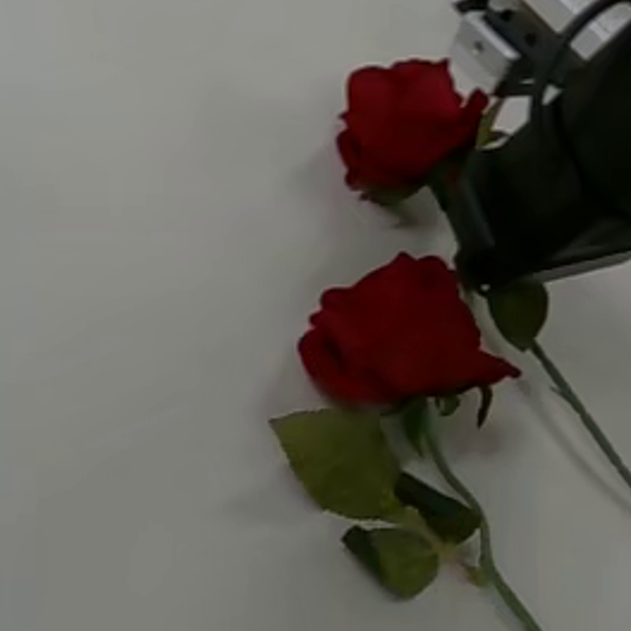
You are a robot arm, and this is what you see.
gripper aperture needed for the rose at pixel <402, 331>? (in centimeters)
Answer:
About 7.8 cm, judging by the image.
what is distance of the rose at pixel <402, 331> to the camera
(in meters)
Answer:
The rose at pixel <402, 331> sits about 0.413 m away.
